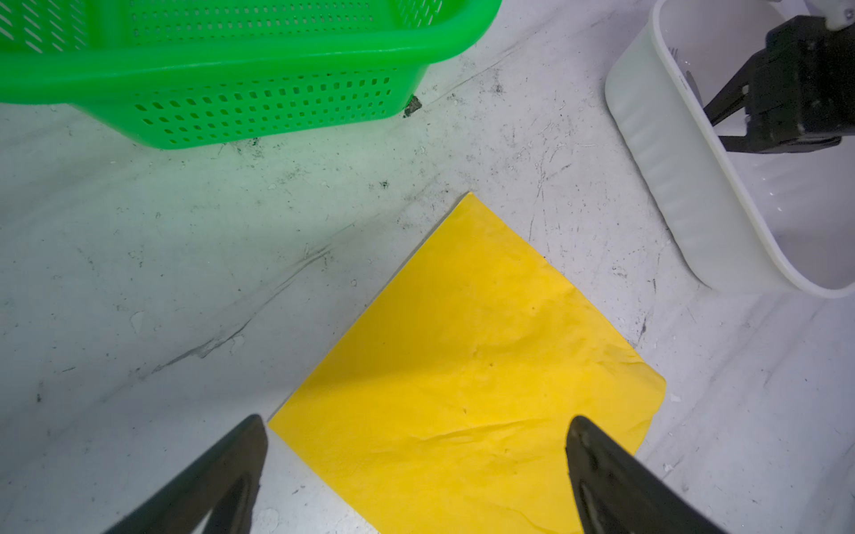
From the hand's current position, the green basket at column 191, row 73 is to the left.
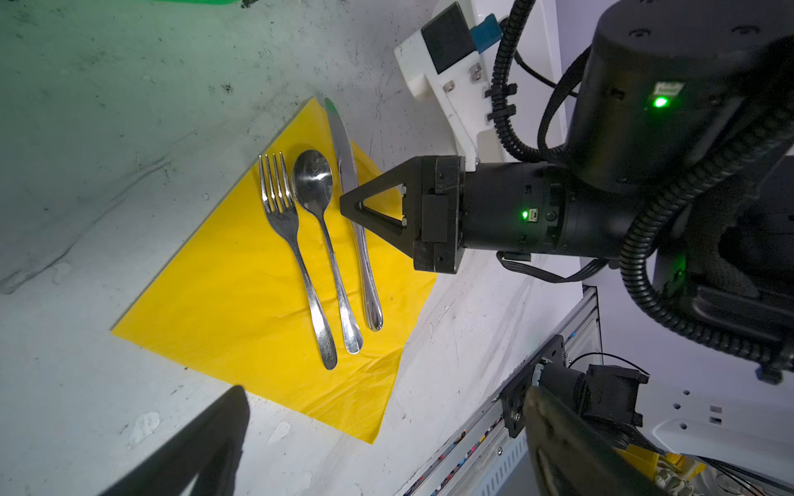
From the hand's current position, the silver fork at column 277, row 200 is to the left.
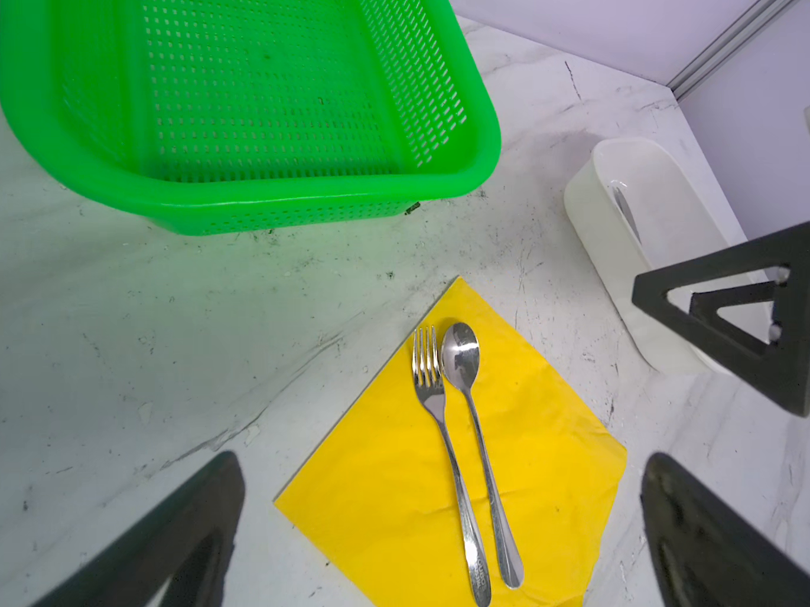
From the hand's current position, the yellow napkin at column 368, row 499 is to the left.
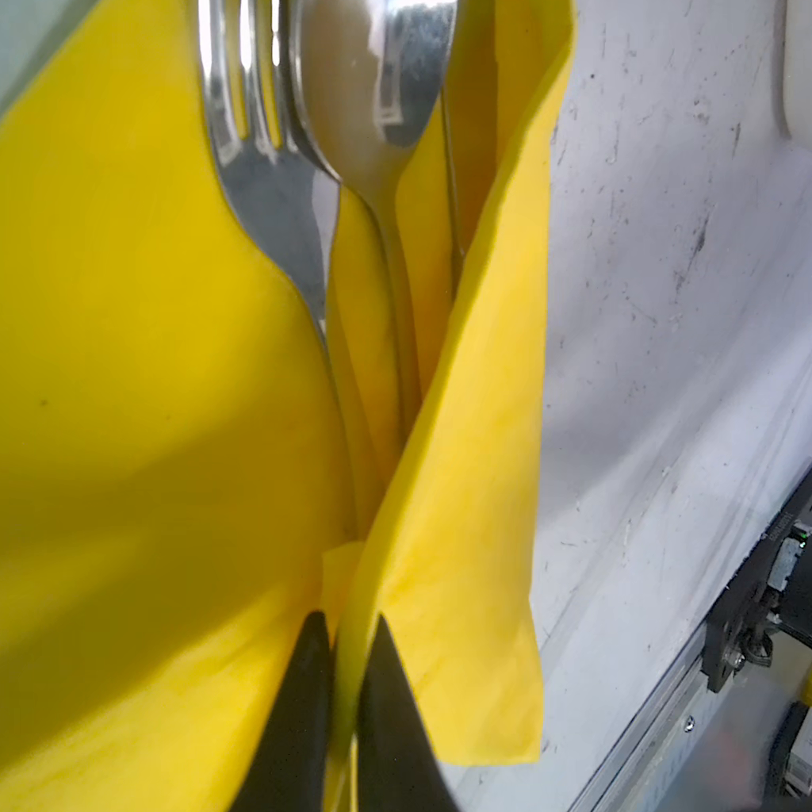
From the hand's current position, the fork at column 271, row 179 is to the left.
